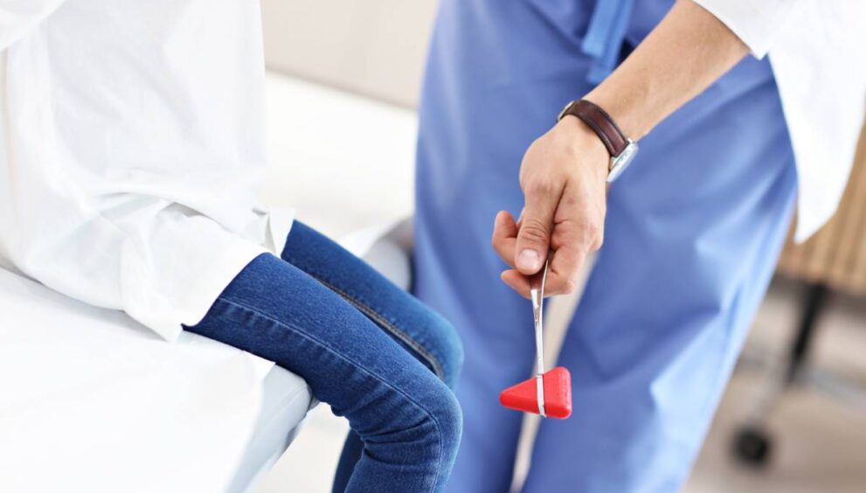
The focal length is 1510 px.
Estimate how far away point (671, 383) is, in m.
1.521
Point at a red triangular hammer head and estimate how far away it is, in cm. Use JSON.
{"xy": [551, 394], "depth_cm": 114.2}
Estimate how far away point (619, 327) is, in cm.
154.0
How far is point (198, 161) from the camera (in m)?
1.206
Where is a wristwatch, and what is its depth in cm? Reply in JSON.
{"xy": [606, 134], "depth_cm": 122.9}
